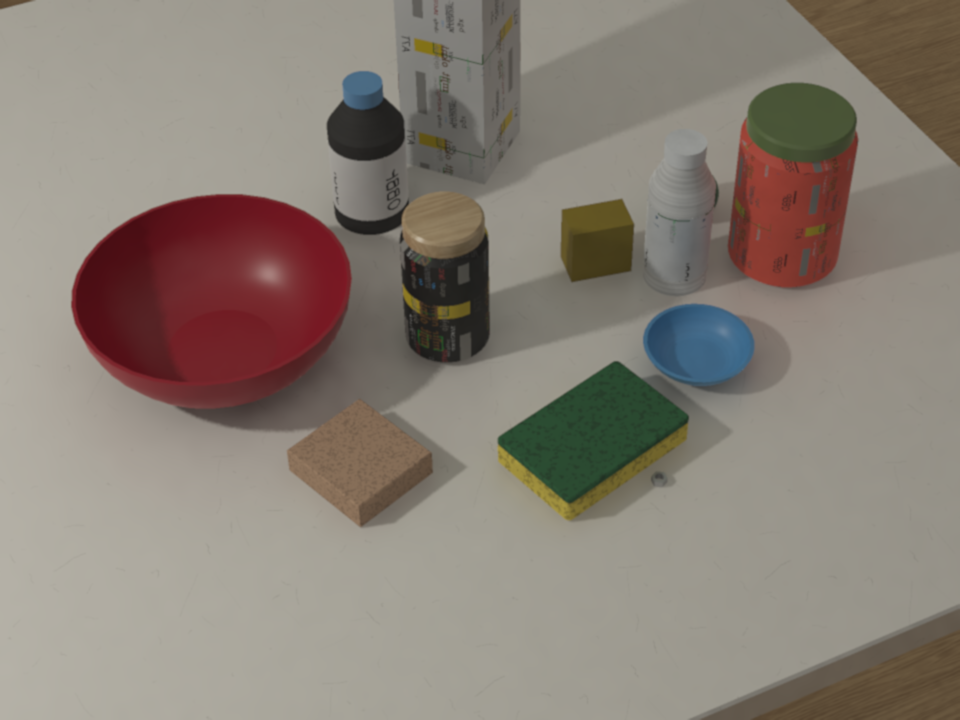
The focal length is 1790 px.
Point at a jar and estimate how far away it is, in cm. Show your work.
Location: (792, 184)
Edge pixels: (782, 286), (805, 83)
Size in pixels = sqrt((805 - 782)^2 + (286 - 83)^2) = 204 px
Real size ≈ 15.1 cm
Distance from the camera = focal length * real size / size in pixels = 1790 * 15.1 / 204 = 132.5 cm
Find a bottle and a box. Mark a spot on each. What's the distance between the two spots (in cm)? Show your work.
Bottle: pixel (367, 157), depth ≈ 133.9 cm
Box: pixel (360, 462), depth ≈ 120.0 cm
Difference across the image ≈ 22.1 cm
Depth difference = 133.9 - 120.0 = 13.9 cm
Total distance = sqrt(difference across the image^2 + depth difference^2) = sqrt(22.1^2 + 13.9^2) = 26.1 cm
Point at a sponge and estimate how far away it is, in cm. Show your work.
Location: (592, 439)
Edge pixels: (525, 484), (658, 392)
Size in pixels = sqrt((658 - 525)^2 + (484 - 392)^2) = 162 px
Real size ≈ 11.7 cm
Distance from the camera = focal length * real size / size in pixels = 1790 * 11.7 / 162 = 129.3 cm
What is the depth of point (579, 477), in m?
1.19
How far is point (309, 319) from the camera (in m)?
1.31
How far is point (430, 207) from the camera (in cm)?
123.6
